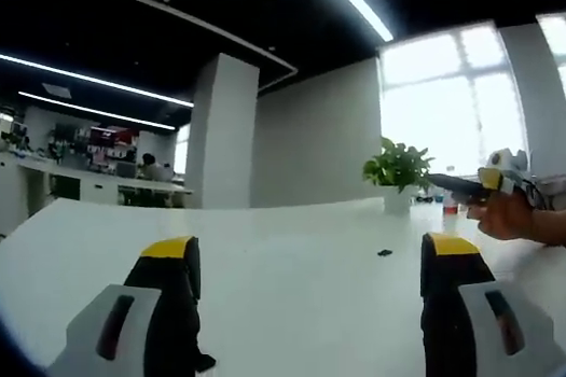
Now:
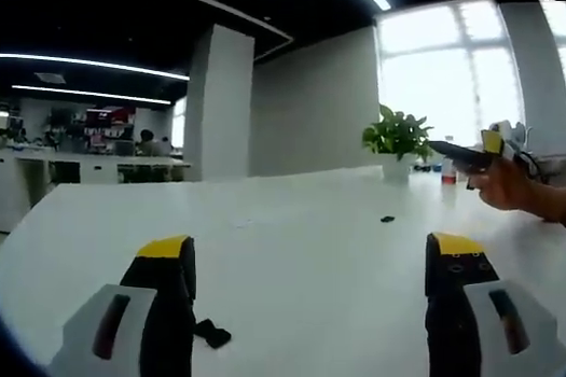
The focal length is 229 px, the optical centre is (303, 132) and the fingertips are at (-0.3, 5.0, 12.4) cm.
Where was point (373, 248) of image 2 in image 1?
[369, 279]
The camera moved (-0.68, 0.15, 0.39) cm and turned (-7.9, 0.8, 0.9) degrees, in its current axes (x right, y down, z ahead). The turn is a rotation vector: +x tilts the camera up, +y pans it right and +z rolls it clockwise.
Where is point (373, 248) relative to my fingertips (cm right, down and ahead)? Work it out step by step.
Same point in image 1: (369, 279)
Lens distortion: too large to triangulate
Estimated depth ≈ 30.0 cm
Right of the camera ≈ 10.4 cm
Down from the camera ≈ 17.3 cm
From the fingertips = (right, down, depth) - fingertips = (10.4, 17.3, 30.0) - (-0.3, 5.0, 12.4) = (10.7, 12.3, 17.6) cm
If I closed now, would that point be between the fingertips? no
